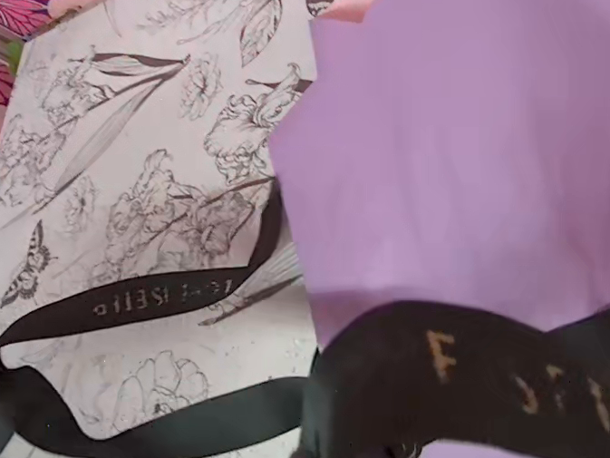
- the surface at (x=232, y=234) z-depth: 49.1 cm
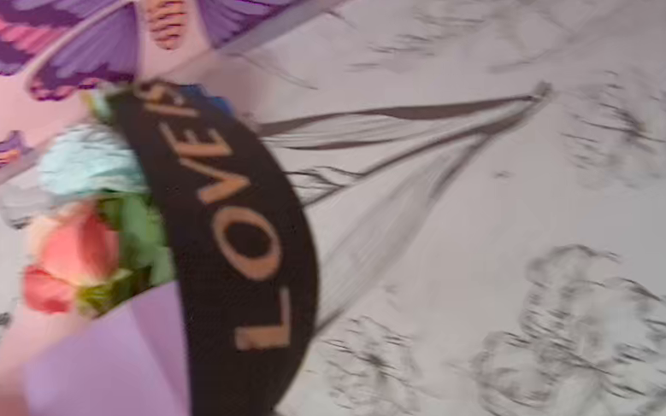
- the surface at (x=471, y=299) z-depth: 35.9 cm
